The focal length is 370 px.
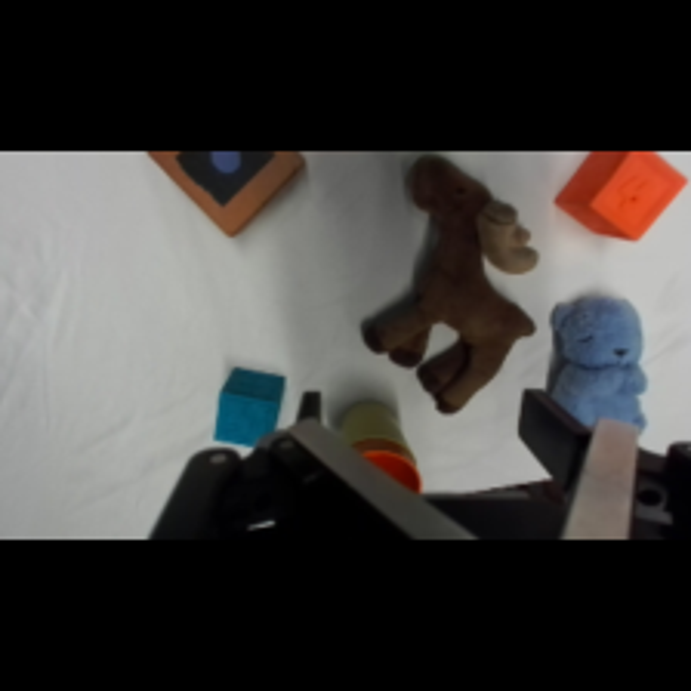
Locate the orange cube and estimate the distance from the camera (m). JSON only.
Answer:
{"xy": [621, 192], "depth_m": 0.292}

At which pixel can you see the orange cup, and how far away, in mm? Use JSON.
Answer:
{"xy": [377, 439], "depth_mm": 333}

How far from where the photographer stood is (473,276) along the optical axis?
31.1 cm

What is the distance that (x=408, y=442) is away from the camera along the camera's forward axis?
435 mm

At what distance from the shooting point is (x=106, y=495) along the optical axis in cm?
45.0

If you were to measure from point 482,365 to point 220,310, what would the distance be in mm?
259

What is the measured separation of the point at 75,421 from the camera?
412mm

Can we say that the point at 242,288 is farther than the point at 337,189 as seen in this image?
Yes

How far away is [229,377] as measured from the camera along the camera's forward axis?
375 millimetres

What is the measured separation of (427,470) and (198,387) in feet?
0.92

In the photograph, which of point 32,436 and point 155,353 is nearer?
point 155,353

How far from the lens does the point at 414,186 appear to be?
29.3 centimetres

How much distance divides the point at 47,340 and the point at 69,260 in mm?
91

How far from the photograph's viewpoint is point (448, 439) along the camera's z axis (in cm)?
43.5

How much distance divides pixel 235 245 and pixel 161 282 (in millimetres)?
82

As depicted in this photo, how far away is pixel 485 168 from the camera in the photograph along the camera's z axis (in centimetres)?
32.8

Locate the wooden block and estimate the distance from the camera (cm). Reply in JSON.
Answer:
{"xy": [229, 177], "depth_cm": 29.2}

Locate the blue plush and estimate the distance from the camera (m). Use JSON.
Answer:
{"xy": [599, 359], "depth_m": 0.336}

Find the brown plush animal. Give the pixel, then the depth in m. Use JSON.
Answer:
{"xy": [455, 285], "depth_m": 0.312}

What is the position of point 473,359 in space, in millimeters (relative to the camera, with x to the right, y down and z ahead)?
(119, 9, 350)

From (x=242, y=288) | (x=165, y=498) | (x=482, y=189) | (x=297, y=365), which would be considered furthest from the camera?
(x=165, y=498)

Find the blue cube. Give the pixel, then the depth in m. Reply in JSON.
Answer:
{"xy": [251, 405], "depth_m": 0.355}

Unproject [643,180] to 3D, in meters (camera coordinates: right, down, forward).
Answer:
(0.230, -0.132, 0.289)
